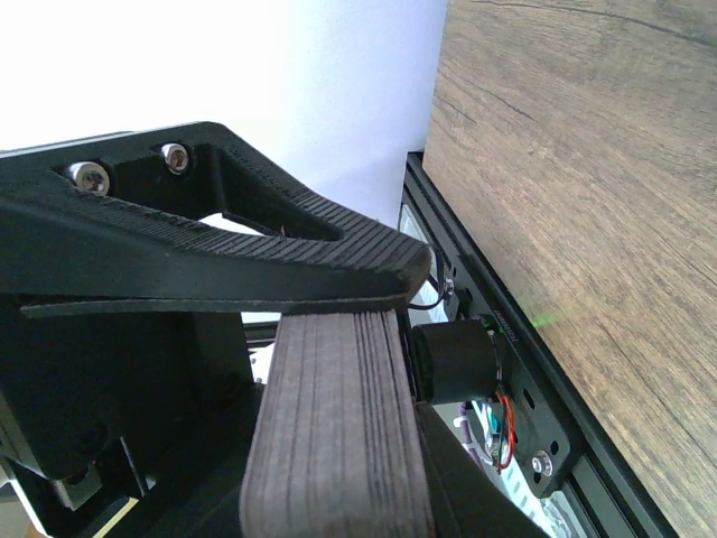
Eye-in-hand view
From the look of it, the spot at 99,492 is 12.5 centimetres from the camera.
The camera is separated from the spot at 512,212 by 32.2 centimetres.
The estimated depth of the spot at 644,187 from the camera is 20.3 centimetres.
